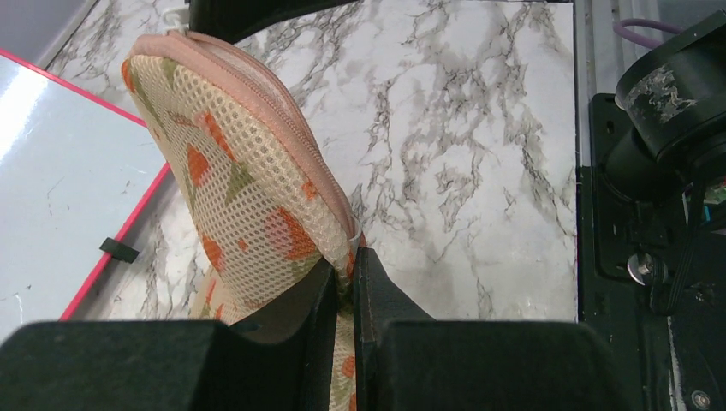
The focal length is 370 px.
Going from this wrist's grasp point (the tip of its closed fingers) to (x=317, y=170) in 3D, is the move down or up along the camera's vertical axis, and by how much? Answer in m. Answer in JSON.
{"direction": "up", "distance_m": 0.031}

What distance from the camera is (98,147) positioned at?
36.8cm

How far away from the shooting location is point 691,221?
27.1 cm

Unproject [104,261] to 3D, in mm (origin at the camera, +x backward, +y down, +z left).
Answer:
(-345, 48, 245)

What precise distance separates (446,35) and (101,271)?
459 millimetres

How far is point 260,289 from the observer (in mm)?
152

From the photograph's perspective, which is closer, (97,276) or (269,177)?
(269,177)

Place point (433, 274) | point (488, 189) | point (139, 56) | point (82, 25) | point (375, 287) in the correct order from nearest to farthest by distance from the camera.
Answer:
point (375, 287), point (139, 56), point (433, 274), point (488, 189), point (82, 25)

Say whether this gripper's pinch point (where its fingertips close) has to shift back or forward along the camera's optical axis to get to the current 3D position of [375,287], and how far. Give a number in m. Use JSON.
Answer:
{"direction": "back", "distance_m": 0.050}

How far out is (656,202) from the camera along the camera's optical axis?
12.69 inches

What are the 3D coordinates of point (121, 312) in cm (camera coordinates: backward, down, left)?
(-35.2, 9.8, 23.4)

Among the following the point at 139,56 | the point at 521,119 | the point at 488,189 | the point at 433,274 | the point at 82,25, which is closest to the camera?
the point at 139,56

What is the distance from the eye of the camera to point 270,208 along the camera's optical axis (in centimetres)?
13.0

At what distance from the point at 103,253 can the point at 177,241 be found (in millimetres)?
64

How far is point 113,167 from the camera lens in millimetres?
369

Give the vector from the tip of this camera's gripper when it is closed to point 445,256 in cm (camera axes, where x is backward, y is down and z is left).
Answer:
(-19.0, 2.4, -8.0)

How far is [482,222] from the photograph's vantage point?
1.143 ft

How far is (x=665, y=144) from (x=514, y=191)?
132 mm

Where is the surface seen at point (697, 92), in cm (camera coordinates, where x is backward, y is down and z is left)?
(-22.7, -7.2, -20.4)

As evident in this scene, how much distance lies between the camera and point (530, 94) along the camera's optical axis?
40.6 cm

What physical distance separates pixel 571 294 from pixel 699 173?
126 mm

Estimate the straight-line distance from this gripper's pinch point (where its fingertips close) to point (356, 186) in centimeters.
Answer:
23.8

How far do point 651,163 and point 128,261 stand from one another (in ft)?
1.509

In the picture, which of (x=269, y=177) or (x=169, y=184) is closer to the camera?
(x=269, y=177)

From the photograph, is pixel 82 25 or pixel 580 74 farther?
pixel 82 25

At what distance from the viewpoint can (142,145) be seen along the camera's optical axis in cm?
38.5

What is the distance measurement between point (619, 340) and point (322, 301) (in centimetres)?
30.4
